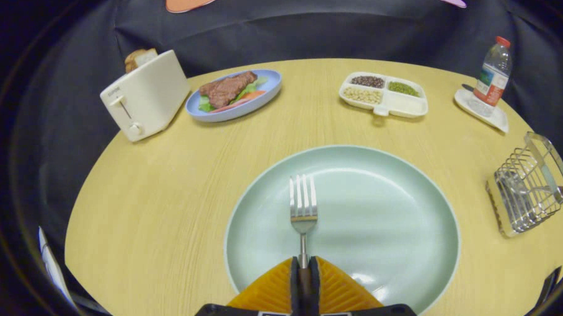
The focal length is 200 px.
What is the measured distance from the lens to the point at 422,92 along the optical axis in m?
0.302

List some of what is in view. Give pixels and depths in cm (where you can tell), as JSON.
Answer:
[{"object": "small white tray", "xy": [480, 111]}, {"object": "worktop", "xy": [157, 194], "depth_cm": 24.0}]

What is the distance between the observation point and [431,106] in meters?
0.294

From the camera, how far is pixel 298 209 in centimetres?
17.7

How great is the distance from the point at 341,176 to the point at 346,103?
18.3 centimetres

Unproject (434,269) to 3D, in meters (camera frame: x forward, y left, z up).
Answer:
(0.102, -0.125, -0.105)

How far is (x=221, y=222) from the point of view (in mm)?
193

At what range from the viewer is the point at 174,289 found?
13.9 centimetres

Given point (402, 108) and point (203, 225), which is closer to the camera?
point (203, 225)

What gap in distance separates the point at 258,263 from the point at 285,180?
3.84 inches

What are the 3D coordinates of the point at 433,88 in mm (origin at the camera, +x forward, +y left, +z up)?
(350, -354, 207)

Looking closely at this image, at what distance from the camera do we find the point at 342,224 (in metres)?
0.165

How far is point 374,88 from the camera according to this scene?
0.316 meters

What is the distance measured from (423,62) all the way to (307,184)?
817 mm

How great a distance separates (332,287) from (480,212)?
20.8 centimetres

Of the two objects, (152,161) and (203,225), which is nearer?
(203,225)

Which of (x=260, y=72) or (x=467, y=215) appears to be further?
(x=260, y=72)

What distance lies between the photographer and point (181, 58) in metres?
0.635
